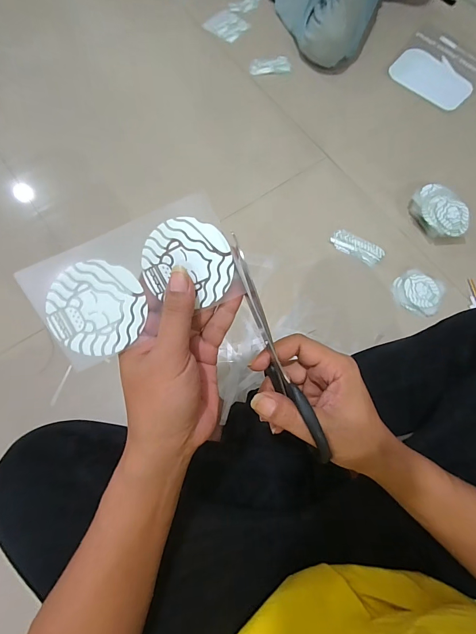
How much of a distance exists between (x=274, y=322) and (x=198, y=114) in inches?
20.30

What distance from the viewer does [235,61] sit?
0.848m

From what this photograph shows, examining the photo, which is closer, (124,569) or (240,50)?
(124,569)

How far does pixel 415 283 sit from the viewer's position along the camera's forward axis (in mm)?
672

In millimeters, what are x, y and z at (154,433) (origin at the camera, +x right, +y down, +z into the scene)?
(-58, 81, 231)

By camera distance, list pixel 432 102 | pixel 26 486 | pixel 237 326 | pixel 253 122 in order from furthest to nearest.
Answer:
pixel 432 102
pixel 253 122
pixel 237 326
pixel 26 486

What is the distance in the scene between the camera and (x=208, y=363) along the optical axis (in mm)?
278

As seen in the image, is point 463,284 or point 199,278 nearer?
point 199,278

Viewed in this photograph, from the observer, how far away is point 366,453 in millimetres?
268

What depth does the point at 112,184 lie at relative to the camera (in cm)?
68.5

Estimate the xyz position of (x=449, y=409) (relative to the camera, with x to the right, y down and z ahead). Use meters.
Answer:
(0.252, 0.110, 0.398)

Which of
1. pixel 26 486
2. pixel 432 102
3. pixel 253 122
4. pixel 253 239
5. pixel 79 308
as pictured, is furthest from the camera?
pixel 432 102

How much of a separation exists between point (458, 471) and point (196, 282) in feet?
1.242

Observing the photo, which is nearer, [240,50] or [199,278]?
[199,278]

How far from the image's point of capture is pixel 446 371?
40.1 cm

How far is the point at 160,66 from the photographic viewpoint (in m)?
0.818

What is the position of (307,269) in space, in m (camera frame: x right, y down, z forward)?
(0.142, -0.098, 0.679)

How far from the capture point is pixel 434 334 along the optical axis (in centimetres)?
42.1

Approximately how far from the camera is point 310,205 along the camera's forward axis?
2.337 feet

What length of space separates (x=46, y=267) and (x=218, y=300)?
0.401ft

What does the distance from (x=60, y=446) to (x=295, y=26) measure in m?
1.069

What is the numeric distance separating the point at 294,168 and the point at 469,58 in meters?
0.610

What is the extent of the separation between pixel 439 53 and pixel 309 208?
0.619 m
